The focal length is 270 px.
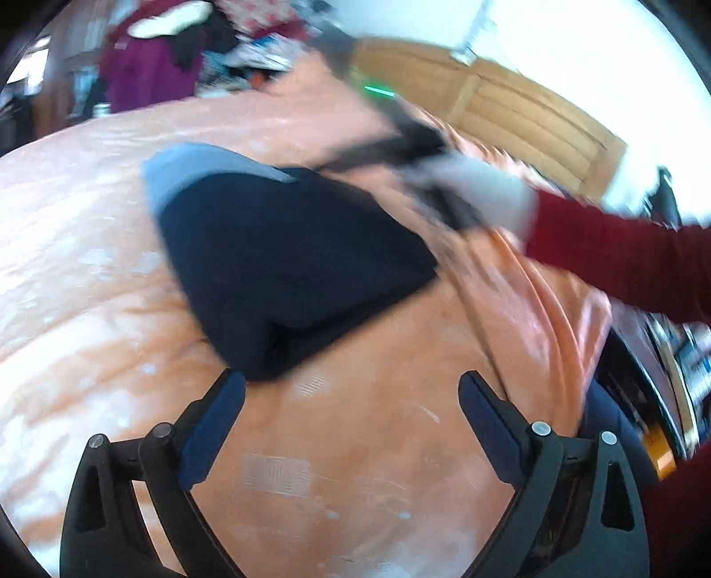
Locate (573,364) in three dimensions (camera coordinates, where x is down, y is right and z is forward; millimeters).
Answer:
(100, 314, 288)

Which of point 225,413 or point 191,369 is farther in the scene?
point 191,369

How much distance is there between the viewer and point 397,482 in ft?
0.560

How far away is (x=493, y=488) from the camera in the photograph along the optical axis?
0.581 ft

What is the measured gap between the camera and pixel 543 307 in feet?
1.197

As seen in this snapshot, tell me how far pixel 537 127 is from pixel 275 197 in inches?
42.96

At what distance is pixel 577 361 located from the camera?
0.290 m

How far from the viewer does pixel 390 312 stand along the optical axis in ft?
0.922

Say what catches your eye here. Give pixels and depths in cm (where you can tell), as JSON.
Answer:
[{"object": "wooden headboard", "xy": [511, 107], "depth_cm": 78.7}, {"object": "purple garment", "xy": [147, 76]}, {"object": "dark red sleeve", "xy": [622, 262]}]

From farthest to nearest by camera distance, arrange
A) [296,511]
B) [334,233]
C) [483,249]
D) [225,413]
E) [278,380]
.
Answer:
1. [483,249]
2. [334,233]
3. [278,380]
4. [296,511]
5. [225,413]

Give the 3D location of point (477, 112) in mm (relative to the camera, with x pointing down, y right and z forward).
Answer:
(-780, 526, 893)

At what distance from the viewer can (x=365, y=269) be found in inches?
10.88

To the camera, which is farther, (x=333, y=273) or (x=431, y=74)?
(x=431, y=74)

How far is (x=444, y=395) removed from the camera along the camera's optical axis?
0.233 m

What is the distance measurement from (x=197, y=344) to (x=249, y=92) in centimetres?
127.0

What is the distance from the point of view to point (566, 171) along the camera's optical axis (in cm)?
73.0

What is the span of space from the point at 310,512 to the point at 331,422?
0.240 ft

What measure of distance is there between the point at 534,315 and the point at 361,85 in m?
1.366
